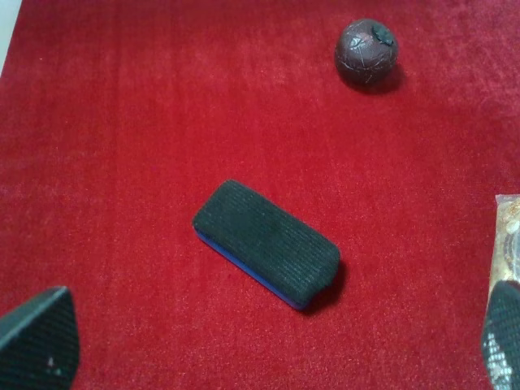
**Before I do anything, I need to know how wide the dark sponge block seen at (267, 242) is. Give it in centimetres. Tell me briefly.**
Best guess: 5.5 cm.

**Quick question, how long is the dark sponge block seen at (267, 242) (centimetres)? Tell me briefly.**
Around 11.6 cm long.

